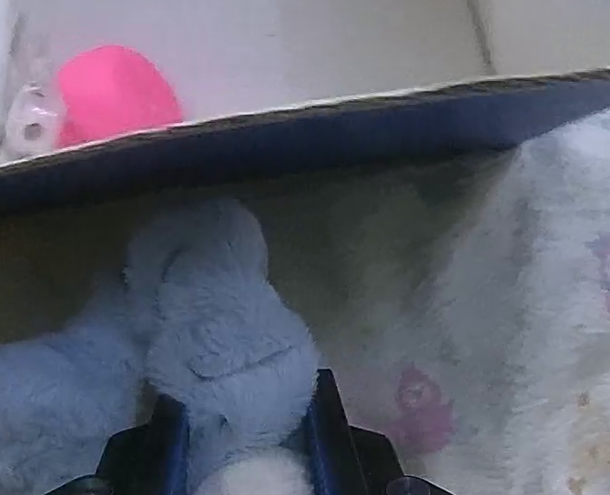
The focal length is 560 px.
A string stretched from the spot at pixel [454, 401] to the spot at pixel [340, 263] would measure 0.053 metres.
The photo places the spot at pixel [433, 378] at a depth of 0.152 metres.
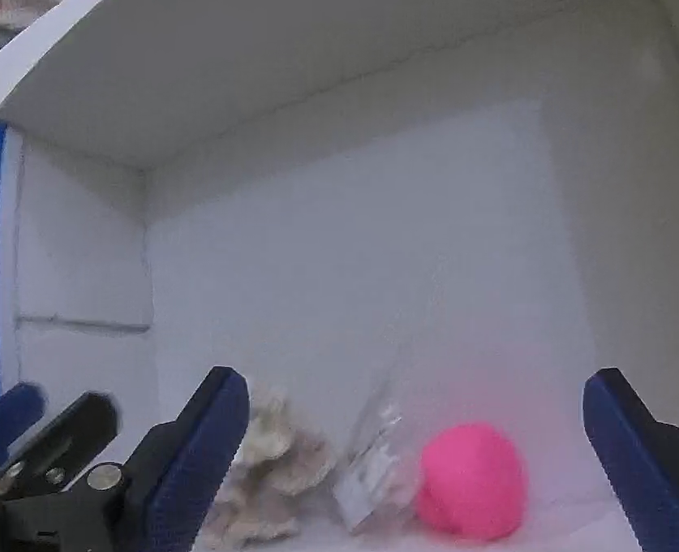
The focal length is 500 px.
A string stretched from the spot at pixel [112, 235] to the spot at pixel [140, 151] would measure 0.054 metres.
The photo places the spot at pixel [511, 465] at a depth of 0.166 metres.
